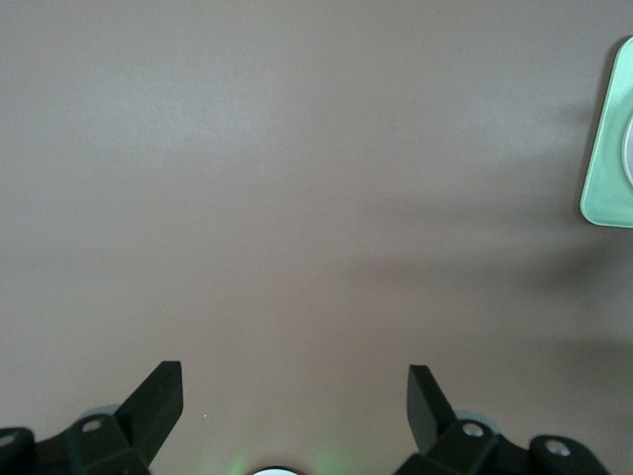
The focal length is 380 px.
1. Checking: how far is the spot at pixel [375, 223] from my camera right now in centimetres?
The camera is separated from the spot at pixel [375, 223] by 58.2 cm.
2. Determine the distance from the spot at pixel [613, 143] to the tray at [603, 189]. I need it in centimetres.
The tray at [603, 189] lies at a distance from the spot at pixel [613, 143] of about 6.6 cm.
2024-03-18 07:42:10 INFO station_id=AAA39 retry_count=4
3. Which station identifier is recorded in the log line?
AAA39
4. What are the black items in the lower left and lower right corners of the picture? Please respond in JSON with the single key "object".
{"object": "gripper fingers"}
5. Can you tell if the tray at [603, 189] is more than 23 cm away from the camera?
Yes.
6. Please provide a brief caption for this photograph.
Mint-green object beside a bare grey surface
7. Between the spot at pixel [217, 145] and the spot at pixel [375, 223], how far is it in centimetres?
Between the spot at pixel [375, 223] and the spot at pixel [217, 145], the distance is 26.1 cm.
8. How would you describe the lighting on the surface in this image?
Dim and uneven, with soft shadows
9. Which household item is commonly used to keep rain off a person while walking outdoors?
An umbrella
